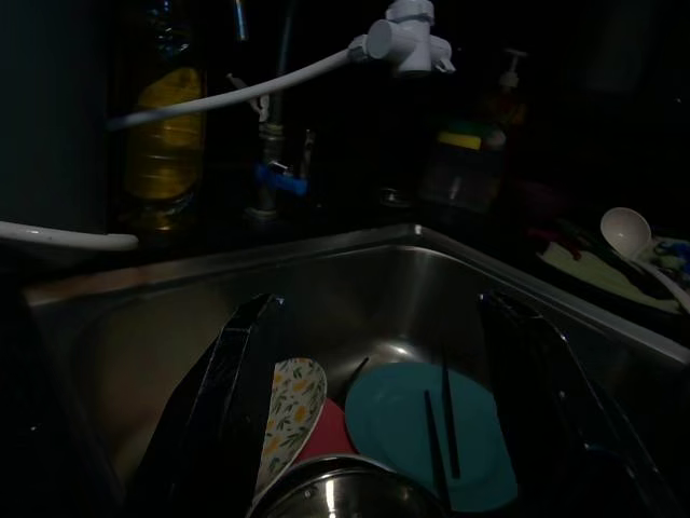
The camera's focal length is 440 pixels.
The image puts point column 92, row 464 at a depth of 8.2 inches.
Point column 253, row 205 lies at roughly 19.3 inches from the camera.
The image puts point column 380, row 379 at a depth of 20.9 inches.
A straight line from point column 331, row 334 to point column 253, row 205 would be 7.5 inches long.
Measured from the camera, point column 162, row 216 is 16.4 inches away.
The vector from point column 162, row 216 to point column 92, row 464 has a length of 10.1 inches.
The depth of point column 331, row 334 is 22.0 inches.
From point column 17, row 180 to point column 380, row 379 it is 15.9 inches.
